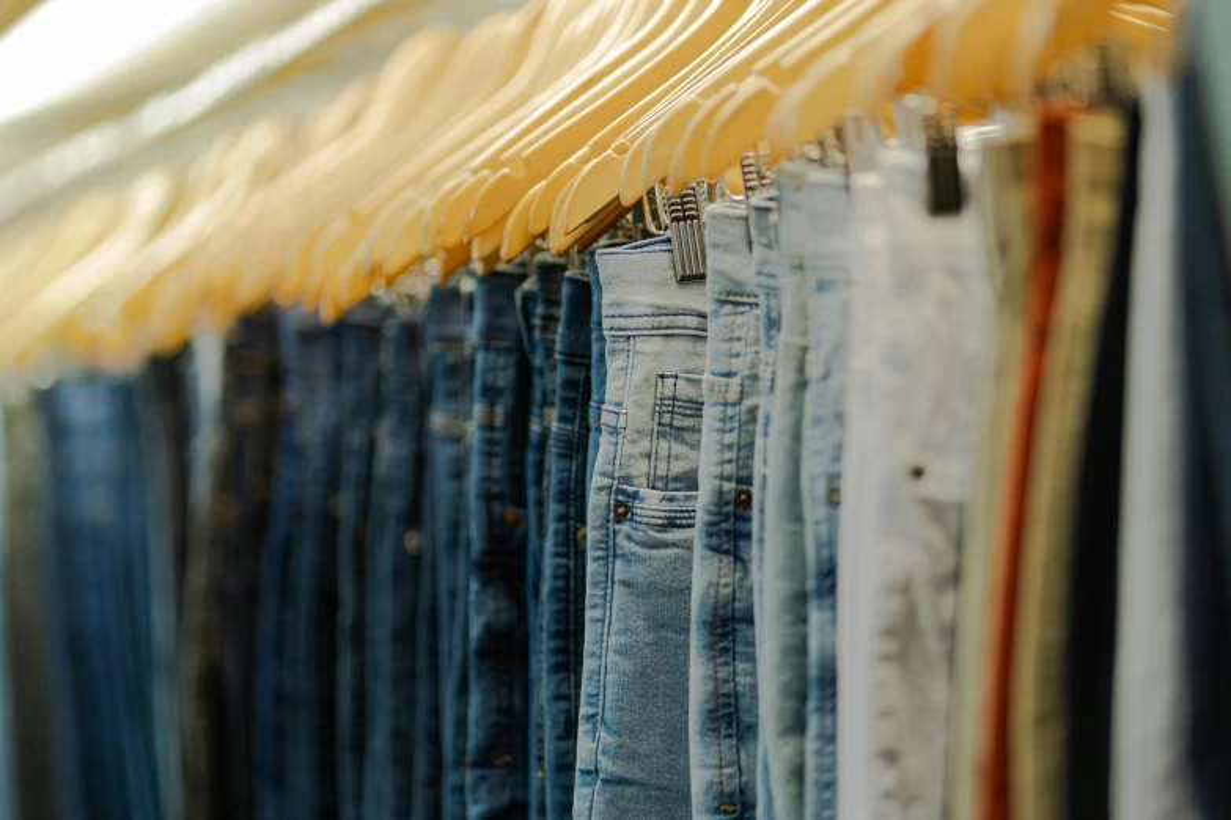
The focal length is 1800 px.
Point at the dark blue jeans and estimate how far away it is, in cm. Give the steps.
Pixel: (499, 558)
Endpoints: (499, 817), (503, 266)
Apparent size = √((503 - 499)² + (817 - 266)²) = 551 px
Actual size ≈ 36.2 cm
Distance = focal length · actual size / apparent size = 1800 · 36.2 / 551 = 118.3 cm
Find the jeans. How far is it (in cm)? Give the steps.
Pixel: (727, 534)
Endpoints: (722, 812), (731, 205)
Apparent size = √((731 - 722)² + (812 - 205)²) = 607 px
Actual size ≈ 32.4 cm
Distance = focal length · actual size / apparent size = 1800 · 32.4 / 607 = 96.1 cm
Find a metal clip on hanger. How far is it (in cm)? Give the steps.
Pixel: (942, 164)
Endpoints: (939, 107), (947, 215)
Apparent size = √((947 - 939)² + (215 - 107)²) = 108 px
Actual size ≈ 5.0 cm
Distance = focal length · actual size / apparent size = 1800 · 5.0 / 108 = 83.3 cm
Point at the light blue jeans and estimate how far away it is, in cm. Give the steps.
Pixel: (821, 464)
Endpoints: (821, 817), (826, 172)
Apparent size = √((826 - 821)² + (817 - 172)²) = 645 px
Actual size ≈ 31.4 cm
Distance = focal length · actual size / apparent size = 1800 · 31.4 / 645 = 87.6 cm
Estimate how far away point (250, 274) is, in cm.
155.7
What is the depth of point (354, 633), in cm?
137.4
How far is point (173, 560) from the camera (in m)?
1.763
